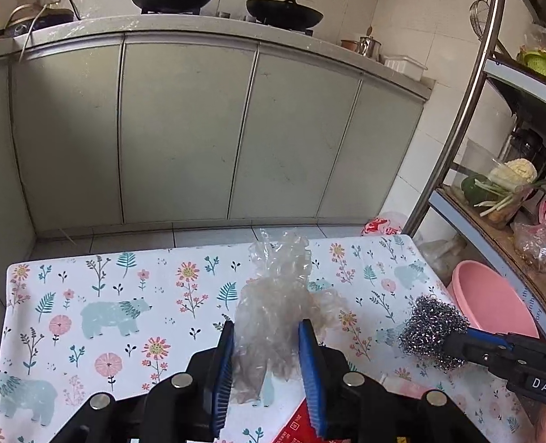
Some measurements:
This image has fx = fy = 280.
Estimate the distance that separates the floral tablecloth at pixel <101, 314> and pixel <123, 130>. Give it in cm.
71.9 centimeters
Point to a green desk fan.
not in frame
Distance from camera to pixel <338, 27>: does it exceed 200 centimeters? Answer yes or no.
no
